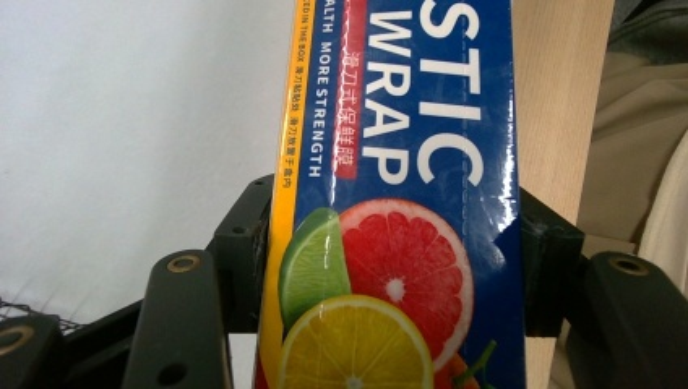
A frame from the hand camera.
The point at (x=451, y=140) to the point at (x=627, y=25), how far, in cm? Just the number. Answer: 39.0
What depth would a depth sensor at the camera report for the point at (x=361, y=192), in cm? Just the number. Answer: 7.7
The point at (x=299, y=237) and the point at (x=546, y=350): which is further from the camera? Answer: point at (x=546, y=350)
